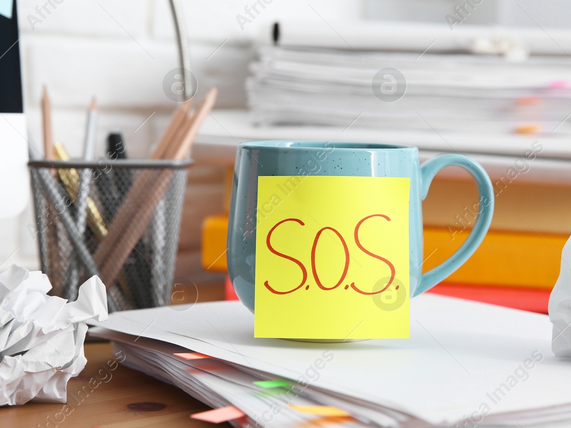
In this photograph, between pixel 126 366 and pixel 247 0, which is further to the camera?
pixel 247 0

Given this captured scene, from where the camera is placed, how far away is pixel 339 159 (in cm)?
46

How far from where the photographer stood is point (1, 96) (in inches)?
21.9

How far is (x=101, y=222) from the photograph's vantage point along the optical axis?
63cm

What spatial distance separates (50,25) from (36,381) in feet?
1.70

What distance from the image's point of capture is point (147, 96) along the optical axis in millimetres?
908

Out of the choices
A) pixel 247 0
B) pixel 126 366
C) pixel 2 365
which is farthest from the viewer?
pixel 247 0

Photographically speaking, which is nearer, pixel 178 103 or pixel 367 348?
pixel 367 348

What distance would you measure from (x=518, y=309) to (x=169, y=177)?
0.33 meters

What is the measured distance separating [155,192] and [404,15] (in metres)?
0.66

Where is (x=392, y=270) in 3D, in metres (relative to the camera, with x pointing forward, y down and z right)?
(0.46, 0.04, 0.07)

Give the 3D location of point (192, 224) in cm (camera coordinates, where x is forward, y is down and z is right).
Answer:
(95, 1, -12)

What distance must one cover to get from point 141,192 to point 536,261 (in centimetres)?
39

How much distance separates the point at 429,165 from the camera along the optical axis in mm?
499

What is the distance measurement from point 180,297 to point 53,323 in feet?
1.25

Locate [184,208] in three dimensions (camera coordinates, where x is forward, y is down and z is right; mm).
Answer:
(941, -7, -130)

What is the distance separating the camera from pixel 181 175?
25.6 inches

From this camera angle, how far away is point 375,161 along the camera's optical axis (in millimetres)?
463

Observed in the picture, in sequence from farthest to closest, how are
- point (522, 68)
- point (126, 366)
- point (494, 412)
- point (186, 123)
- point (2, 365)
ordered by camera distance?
point (522, 68) → point (186, 123) → point (126, 366) → point (2, 365) → point (494, 412)

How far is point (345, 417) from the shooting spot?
35cm

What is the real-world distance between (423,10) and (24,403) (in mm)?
920

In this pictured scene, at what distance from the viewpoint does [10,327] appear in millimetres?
429

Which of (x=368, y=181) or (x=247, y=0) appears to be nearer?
(x=368, y=181)
